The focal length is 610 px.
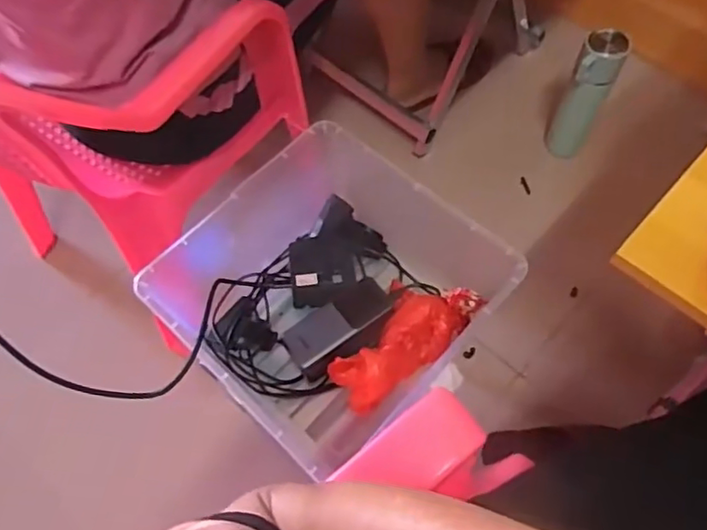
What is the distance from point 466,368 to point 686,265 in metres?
0.52

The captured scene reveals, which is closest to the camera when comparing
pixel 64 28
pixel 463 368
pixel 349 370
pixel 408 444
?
pixel 408 444

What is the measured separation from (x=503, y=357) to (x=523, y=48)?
2.228ft

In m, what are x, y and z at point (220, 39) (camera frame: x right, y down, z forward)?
(-0.134, -0.227, 0.610)

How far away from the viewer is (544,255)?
1.01m

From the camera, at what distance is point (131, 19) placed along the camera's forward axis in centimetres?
56.9

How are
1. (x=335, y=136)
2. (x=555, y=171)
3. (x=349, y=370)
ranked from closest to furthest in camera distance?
1. (x=349, y=370)
2. (x=335, y=136)
3. (x=555, y=171)

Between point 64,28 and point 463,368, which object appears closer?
point 64,28

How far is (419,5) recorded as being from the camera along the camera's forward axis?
958mm

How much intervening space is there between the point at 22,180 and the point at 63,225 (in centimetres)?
14.7

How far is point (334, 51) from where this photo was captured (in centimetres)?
120.1

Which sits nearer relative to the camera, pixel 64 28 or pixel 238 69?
pixel 64 28

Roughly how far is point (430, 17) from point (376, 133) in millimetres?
268

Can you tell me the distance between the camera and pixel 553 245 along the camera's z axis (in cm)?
101.3

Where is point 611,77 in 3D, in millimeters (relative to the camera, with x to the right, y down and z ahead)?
(407, -296, 975)

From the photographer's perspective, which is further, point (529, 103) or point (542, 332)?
point (529, 103)

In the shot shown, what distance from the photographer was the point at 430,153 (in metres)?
1.16

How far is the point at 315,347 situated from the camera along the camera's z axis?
2.247ft

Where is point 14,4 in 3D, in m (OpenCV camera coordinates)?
(-0.297, -0.227, 0.523)

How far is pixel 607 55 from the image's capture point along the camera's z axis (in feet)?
3.09

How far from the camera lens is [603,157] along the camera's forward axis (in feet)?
3.69

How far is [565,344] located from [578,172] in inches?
13.11

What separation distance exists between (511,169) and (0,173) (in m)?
0.87
